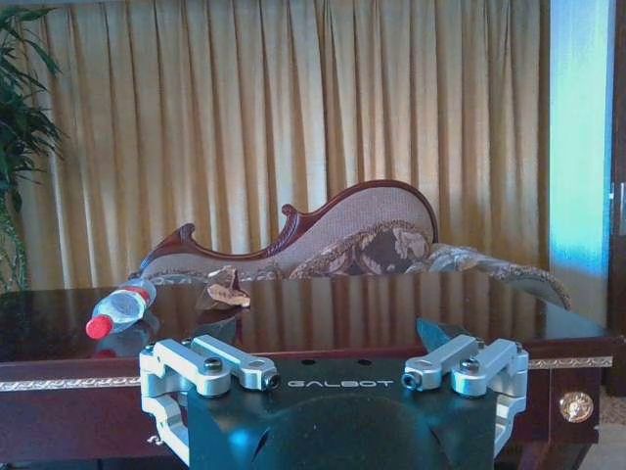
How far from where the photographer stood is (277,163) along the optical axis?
2620 mm

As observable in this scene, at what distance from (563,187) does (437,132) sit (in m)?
0.870

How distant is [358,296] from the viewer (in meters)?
0.752

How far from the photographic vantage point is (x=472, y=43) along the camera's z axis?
2.580 m

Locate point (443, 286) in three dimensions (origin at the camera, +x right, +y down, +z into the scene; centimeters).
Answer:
(27.9, 10.2, 78.8)

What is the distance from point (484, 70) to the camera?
2.592 m

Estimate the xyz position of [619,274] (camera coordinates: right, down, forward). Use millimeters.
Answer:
(1441, 176, 1753)

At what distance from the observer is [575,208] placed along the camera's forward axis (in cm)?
201.3

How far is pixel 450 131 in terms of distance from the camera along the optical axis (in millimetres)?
2637

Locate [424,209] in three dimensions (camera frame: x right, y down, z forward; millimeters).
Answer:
(629, -152, 2084)

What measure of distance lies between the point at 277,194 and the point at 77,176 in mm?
1385

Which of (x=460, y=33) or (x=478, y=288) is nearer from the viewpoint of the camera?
(x=478, y=288)

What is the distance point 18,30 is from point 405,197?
2.606 meters

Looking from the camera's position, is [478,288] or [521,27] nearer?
[478,288]

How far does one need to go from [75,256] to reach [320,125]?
193.3cm

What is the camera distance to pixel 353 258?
6.057 feet

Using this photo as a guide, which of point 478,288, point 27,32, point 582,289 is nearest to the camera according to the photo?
point 478,288

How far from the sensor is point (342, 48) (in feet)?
8.427

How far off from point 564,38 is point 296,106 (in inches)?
61.83

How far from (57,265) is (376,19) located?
9.171ft

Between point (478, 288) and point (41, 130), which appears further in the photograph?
point (41, 130)

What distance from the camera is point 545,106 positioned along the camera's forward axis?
2582 mm

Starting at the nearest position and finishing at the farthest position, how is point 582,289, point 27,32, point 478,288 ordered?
point 478,288 → point 582,289 → point 27,32
